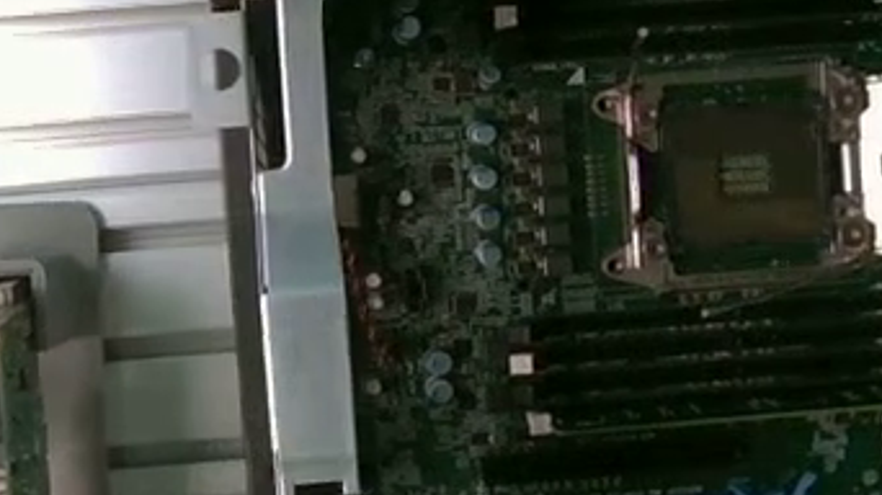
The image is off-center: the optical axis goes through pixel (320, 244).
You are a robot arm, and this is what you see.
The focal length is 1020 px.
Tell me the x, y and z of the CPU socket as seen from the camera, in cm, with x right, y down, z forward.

[14.6, -3.1, 35.3]

